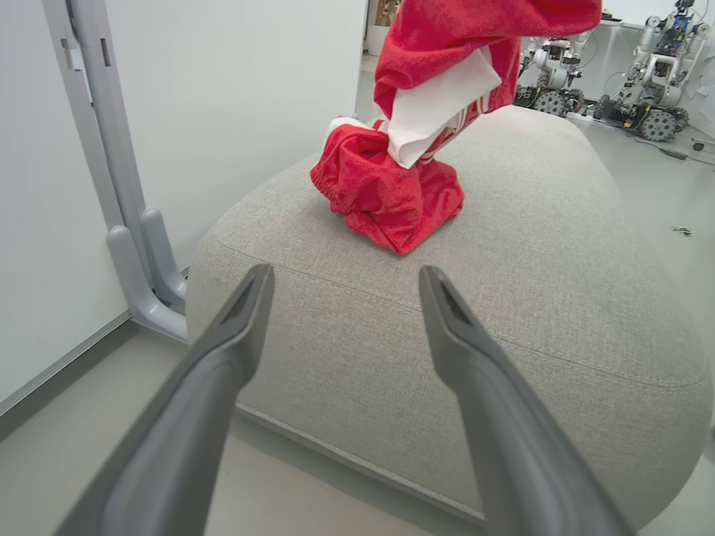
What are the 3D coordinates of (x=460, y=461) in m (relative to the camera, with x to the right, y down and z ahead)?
(0.104, 0.195, 0.357)

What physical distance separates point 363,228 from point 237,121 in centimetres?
55.7

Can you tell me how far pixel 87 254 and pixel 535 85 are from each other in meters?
2.956

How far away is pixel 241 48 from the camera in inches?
28.22

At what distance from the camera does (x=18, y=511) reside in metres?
0.403

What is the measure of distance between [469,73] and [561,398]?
284 mm

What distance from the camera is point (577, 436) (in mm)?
305

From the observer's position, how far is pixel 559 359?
31.3cm

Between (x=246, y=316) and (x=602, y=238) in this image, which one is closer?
(x=246, y=316)

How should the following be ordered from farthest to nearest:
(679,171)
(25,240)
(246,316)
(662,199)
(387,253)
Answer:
(679,171)
(662,199)
(25,240)
(387,253)
(246,316)

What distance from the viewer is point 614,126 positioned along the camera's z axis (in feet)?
10.513

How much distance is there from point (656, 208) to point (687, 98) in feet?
7.735

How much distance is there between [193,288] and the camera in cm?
42.3

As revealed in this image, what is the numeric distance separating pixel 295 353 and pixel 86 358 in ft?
1.622

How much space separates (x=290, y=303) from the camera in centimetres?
36.8

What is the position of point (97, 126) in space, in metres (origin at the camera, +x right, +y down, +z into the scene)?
(-0.379, -0.209, 0.504)

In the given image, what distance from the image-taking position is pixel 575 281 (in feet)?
1.184

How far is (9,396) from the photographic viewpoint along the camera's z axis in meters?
0.463

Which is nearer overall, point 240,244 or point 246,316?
point 246,316

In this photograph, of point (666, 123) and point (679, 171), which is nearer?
point (679, 171)

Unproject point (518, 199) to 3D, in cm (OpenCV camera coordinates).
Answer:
(20.7, -8.9, 48.1)

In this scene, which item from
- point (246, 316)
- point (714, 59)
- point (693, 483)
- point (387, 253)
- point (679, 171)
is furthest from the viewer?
point (714, 59)

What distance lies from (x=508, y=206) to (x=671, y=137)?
3.418 m
